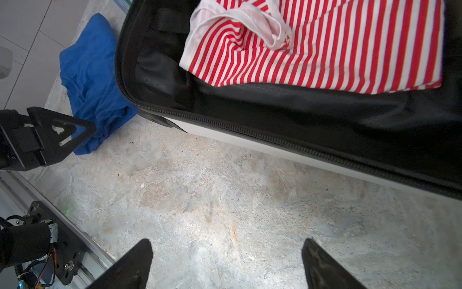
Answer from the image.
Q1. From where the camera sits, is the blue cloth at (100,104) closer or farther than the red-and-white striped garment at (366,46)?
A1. Farther.

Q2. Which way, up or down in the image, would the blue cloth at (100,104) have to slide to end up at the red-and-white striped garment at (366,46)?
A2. Up.

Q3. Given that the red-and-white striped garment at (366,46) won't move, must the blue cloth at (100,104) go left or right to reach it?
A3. Right.

